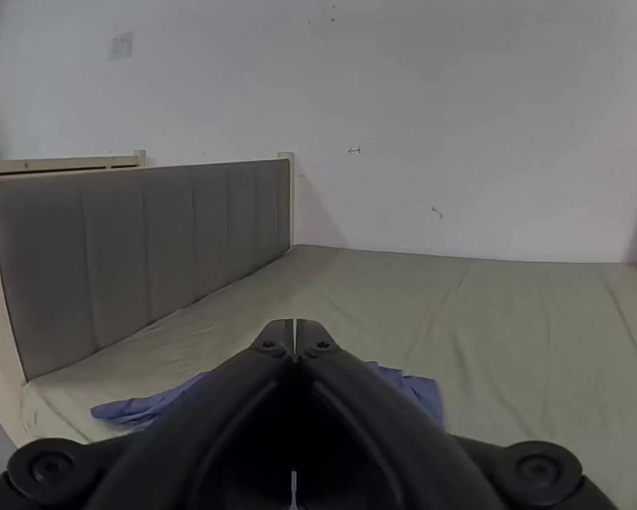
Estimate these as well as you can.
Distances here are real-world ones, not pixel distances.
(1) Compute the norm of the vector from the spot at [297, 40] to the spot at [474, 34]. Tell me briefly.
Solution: Straight line: 24.5 inches.
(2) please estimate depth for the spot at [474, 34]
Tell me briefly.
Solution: Maybe 36.4 inches.
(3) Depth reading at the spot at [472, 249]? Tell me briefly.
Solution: I'd estimate 45.4 inches.
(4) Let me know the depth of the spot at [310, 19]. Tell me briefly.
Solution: The depth is 41.9 inches.
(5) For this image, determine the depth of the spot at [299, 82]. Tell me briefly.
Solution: 45.2 inches from the camera.
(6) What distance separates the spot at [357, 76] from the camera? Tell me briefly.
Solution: The camera is 42.7 inches from the spot at [357, 76].
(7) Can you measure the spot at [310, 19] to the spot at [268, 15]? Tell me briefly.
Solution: Estimated: 6.8 inches.
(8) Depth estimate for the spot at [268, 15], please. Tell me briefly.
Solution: Roughly 43.3 inches.
